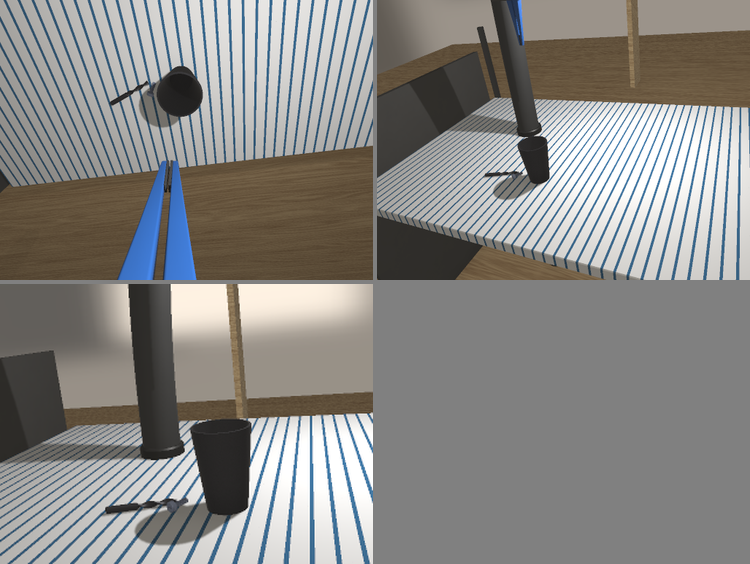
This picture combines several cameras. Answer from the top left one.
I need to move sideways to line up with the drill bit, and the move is 5 inches left.
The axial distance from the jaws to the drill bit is 14 inches.
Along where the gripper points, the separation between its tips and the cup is 14 inches.
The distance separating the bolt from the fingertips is 14 inches.
